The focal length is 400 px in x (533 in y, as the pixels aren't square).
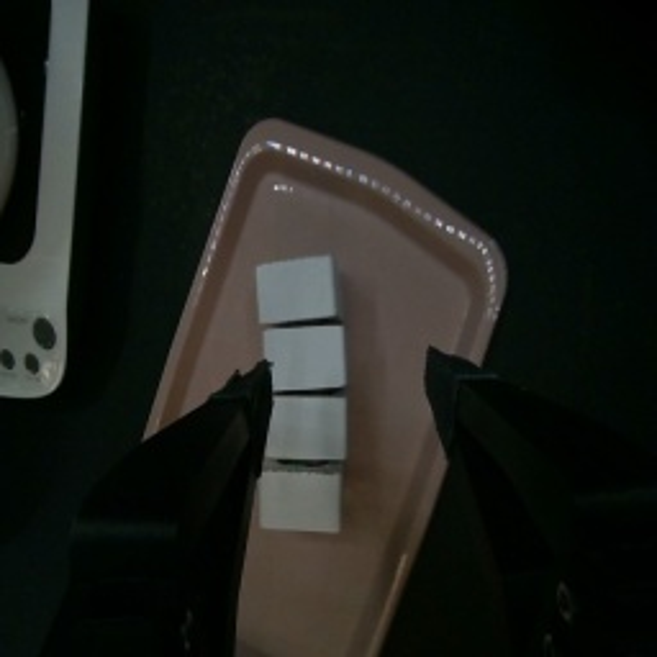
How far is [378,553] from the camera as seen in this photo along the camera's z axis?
22.0cm

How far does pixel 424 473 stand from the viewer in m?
0.216

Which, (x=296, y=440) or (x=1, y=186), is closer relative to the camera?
(x=296, y=440)

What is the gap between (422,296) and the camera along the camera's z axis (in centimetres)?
21.8

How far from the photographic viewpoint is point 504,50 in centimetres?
21.4

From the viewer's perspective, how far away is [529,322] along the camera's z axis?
0.693ft

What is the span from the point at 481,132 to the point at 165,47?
0.618ft

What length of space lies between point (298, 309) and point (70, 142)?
0.462 feet

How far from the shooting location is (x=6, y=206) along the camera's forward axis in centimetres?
23.8

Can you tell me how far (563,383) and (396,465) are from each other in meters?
0.093

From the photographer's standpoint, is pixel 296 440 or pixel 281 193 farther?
pixel 281 193

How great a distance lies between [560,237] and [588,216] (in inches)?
0.63

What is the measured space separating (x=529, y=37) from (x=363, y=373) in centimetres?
16.2

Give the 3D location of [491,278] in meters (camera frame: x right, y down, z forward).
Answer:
(0.083, -0.018, 0.206)

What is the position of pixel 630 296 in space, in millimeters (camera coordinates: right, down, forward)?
(154, -12, 205)

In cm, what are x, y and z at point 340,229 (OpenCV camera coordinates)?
(0.5, -4.0, 22.4)

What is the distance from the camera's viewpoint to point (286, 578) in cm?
22.7

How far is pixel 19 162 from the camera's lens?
0.780 feet

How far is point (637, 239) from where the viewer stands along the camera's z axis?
0.204 metres

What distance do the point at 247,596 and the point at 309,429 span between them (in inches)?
3.83
